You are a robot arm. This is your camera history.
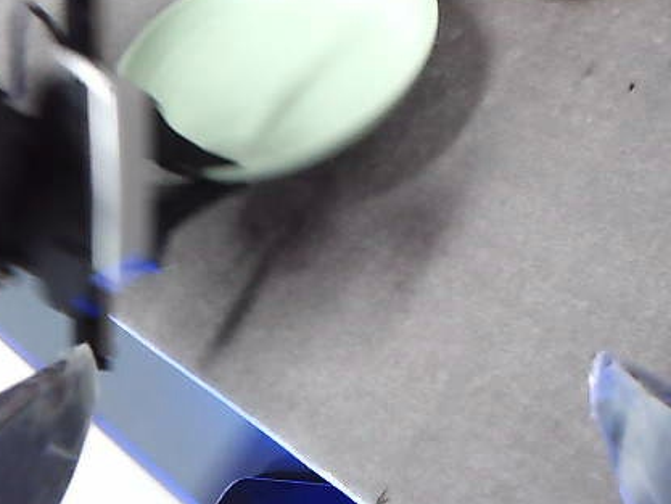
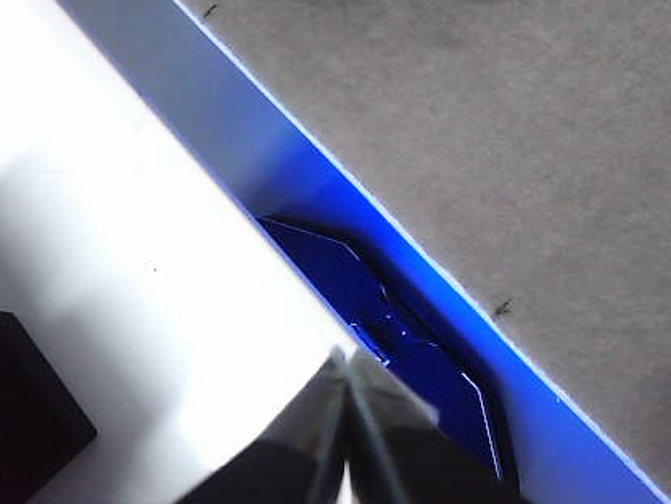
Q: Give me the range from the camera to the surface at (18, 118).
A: 40.1 cm
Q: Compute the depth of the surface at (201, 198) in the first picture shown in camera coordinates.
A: 34.5 cm
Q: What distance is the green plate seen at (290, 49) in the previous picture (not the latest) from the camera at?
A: 45.8 cm
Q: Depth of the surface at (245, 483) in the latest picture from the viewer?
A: 8.6 cm
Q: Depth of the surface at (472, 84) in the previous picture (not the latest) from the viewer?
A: 41.1 cm
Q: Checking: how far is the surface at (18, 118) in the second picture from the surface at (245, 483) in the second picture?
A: 36.8 cm
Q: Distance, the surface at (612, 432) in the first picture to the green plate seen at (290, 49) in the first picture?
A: 37.7 cm
